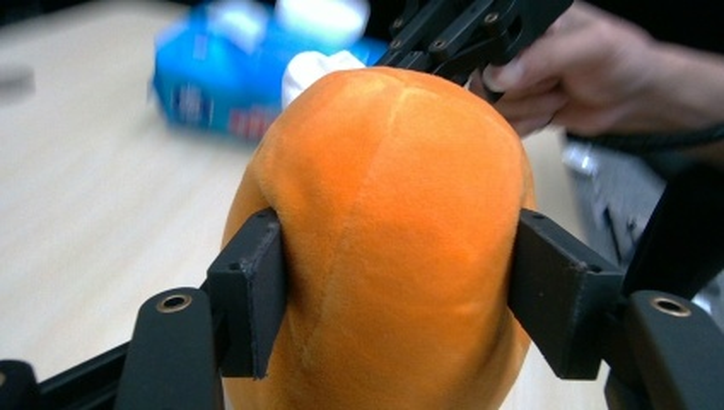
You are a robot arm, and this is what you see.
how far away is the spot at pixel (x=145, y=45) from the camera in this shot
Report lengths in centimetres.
42.4 cm
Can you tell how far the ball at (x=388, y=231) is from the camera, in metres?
0.077 m
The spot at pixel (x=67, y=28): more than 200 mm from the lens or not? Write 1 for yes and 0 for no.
1
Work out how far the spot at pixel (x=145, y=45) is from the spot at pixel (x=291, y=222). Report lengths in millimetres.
453 mm
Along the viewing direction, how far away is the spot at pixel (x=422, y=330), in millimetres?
77 mm
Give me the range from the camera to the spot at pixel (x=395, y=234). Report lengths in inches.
3.0 in
